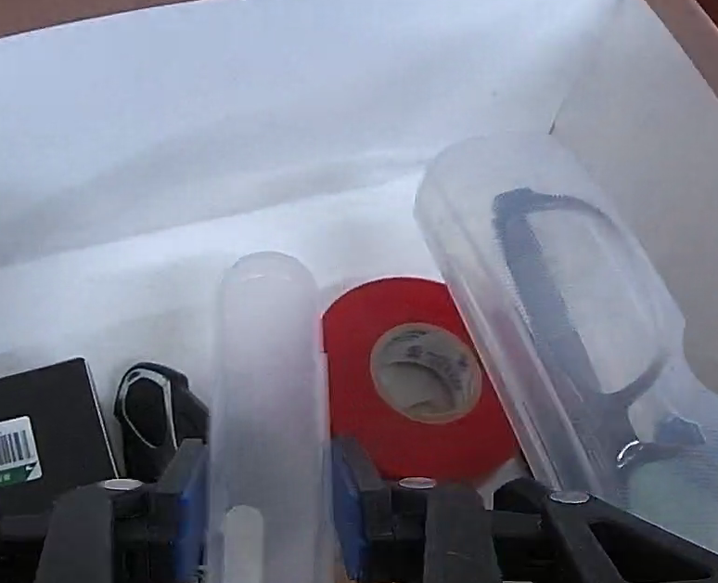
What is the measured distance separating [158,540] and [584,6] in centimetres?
19.5

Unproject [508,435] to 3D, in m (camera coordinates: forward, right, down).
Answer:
(0.210, 0.047, 0.045)

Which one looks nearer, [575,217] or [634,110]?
[575,217]

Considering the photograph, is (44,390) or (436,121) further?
(436,121)

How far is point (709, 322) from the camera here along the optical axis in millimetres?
208

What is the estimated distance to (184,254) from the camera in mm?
231

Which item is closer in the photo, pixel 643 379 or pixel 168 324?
pixel 643 379

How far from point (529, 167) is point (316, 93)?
0.209 feet

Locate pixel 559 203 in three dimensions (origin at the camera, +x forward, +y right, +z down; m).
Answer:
(0.177, 0.053, -0.023)

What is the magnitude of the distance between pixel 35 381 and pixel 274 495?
0.076m

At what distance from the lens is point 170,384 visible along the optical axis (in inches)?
7.66

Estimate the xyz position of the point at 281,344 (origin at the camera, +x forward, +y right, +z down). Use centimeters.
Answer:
(15.2, -1.7, 1.2)

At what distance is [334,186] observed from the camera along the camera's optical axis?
24.6 centimetres

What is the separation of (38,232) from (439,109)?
0.135m

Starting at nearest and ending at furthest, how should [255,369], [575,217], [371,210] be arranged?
[255,369] < [575,217] < [371,210]

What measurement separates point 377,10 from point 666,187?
114 mm

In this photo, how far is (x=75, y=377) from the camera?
0.543 feet

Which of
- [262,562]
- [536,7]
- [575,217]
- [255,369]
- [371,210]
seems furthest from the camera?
[371,210]

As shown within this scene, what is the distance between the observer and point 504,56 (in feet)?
0.690

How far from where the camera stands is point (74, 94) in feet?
0.506

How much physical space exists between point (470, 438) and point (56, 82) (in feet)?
0.499

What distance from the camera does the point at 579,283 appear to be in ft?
0.538

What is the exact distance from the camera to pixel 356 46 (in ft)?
0.600
